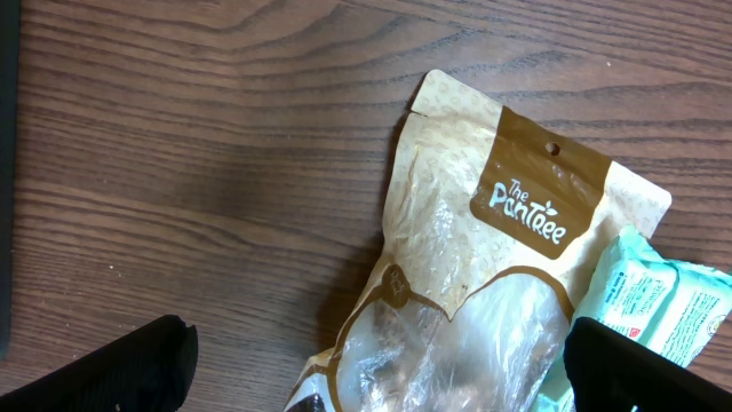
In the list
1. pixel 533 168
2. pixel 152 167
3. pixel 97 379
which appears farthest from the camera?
pixel 152 167

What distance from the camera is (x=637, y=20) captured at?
0.625ft

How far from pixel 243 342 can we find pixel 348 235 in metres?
0.094

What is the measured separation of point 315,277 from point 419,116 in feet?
0.354

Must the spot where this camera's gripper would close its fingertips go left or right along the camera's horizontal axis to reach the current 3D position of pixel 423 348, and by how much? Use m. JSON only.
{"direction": "right", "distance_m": 0.028}

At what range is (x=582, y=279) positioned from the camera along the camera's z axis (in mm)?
202

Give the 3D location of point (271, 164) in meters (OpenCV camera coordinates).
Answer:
(-0.053, -0.024, 0.205)

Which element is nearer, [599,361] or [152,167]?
[599,361]

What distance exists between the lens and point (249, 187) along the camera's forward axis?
0.680ft

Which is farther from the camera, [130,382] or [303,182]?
[303,182]

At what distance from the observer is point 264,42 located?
0.193 meters

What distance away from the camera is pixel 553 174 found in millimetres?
188

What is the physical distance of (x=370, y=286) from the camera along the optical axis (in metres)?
0.201

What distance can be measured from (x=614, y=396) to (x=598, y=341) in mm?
11

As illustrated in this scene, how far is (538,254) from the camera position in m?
0.192

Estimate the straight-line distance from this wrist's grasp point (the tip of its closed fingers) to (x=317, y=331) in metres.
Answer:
0.137

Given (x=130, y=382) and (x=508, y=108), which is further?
(x=508, y=108)

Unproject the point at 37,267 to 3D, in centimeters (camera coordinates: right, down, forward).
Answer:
(-19.5, 3.5, 21.7)

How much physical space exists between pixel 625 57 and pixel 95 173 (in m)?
0.295

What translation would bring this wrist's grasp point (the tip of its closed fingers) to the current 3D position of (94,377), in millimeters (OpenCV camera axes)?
(-47, -4, -31)

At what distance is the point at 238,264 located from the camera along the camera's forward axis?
0.216m

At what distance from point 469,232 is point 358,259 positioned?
0.222 ft

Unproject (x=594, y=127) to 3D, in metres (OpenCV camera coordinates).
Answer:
(0.123, -0.043, 0.200)

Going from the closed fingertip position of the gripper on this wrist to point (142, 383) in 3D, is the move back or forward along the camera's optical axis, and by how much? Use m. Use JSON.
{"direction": "back", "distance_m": 0.018}

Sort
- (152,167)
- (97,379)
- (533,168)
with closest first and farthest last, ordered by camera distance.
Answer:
(97,379)
(533,168)
(152,167)

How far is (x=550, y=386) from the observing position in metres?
0.201

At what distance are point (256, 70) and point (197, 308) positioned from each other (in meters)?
0.142
